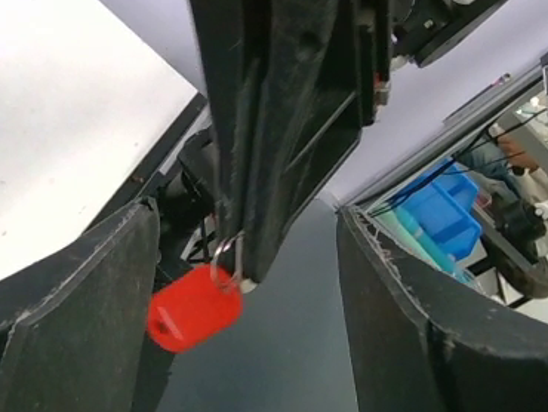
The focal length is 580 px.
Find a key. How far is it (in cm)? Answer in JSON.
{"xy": [193, 309], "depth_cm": 19.7}
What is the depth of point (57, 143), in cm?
65.4
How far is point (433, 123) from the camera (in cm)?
88.1
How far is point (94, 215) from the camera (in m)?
0.629
